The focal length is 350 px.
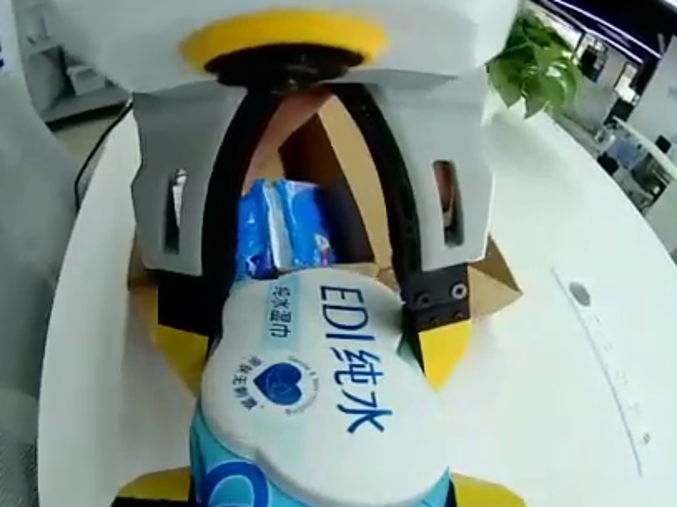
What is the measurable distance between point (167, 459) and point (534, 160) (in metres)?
0.78

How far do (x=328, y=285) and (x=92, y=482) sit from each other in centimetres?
21.3

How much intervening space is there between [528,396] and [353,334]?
0.25 m

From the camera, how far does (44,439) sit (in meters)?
0.16

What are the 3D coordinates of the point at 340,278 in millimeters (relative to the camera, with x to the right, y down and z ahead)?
(1, 10, 145)

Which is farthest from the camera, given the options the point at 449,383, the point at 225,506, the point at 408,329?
the point at 449,383

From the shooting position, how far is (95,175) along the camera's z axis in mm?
364

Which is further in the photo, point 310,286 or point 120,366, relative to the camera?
point 120,366

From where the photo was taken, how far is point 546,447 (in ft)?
0.78

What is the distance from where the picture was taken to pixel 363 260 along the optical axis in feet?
0.77

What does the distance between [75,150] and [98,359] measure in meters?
2.11

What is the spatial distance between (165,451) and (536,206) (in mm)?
584

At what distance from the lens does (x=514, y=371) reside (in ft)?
0.94

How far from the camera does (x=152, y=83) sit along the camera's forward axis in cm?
5.7

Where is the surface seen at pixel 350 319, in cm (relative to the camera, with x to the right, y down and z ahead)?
(0.4, 2.4, 12.3)

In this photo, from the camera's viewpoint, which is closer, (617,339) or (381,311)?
(381,311)

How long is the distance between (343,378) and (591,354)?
38.1 cm

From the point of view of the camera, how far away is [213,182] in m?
0.10

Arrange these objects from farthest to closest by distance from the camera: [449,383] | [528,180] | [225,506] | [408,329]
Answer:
[528,180] > [449,383] > [408,329] > [225,506]

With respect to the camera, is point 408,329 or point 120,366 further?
point 120,366

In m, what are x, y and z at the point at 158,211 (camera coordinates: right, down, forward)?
(-0.055, -0.015, 0.098)

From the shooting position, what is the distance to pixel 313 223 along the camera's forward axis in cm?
27.8

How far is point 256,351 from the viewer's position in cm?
10.2
